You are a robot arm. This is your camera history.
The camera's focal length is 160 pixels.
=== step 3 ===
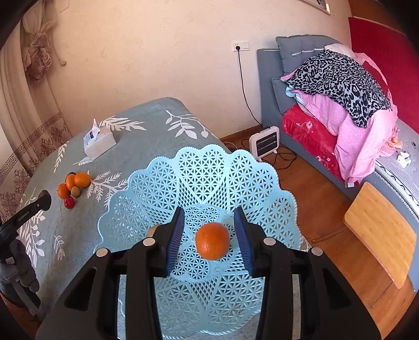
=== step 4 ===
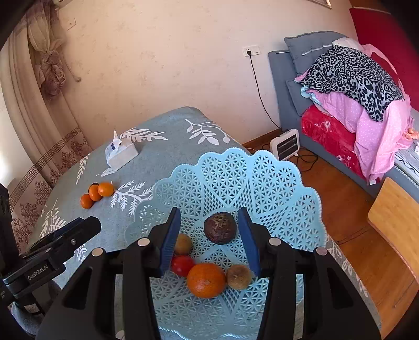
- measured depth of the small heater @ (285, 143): 119.9 cm
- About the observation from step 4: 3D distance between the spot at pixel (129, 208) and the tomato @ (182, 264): 18.6 cm
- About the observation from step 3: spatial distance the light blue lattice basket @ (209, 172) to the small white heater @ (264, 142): 118.4 cm
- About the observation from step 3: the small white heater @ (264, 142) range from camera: 127.3 cm
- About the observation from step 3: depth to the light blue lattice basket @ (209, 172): 21.6 cm
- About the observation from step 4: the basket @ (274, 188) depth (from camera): 17.5 cm
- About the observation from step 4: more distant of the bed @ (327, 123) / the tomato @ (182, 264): The bed
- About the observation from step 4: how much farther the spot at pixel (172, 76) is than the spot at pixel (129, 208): 74.9 cm
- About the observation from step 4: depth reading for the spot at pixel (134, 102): 104.4 cm
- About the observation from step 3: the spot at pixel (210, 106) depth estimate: 131.1 cm
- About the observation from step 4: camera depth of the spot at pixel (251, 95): 129.5 cm
